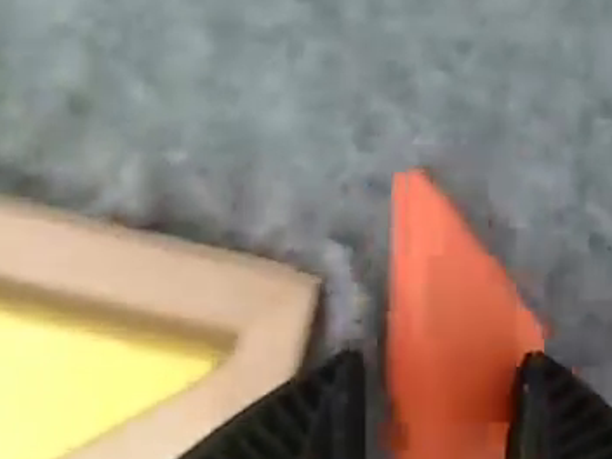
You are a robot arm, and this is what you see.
The distance from the camera to the point at (x=4, y=59) is 12.9 cm.
The distance between the lens and the point at (x=193, y=414) is 12.5 cm.
Seen from the camera, the point at (x=404, y=2) lies at a depth of 12.5 cm.
As far as I can tell, the point at (x=418, y=80) is 12.6 cm from the camera.
In camera coordinates, the point at (x=372, y=89) has a depth of 12.7 cm.
